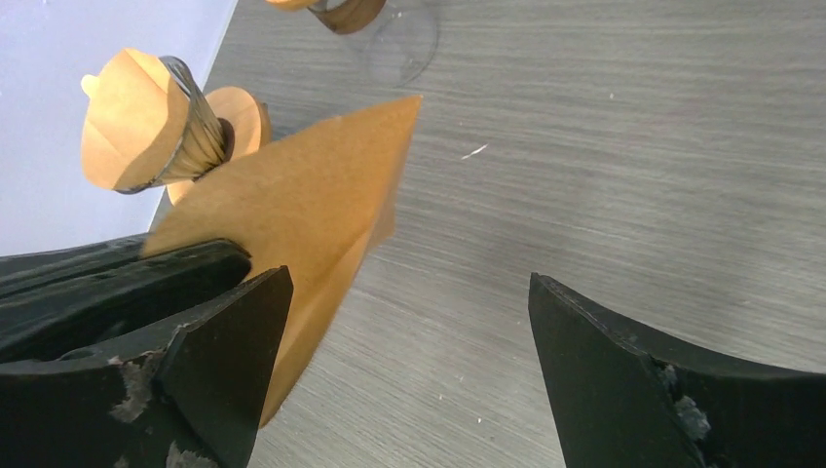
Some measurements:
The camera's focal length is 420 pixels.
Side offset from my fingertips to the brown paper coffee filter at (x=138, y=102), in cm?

Close to 20.6 cm left.

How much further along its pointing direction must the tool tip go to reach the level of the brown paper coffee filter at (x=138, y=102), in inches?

About 7.6 in.

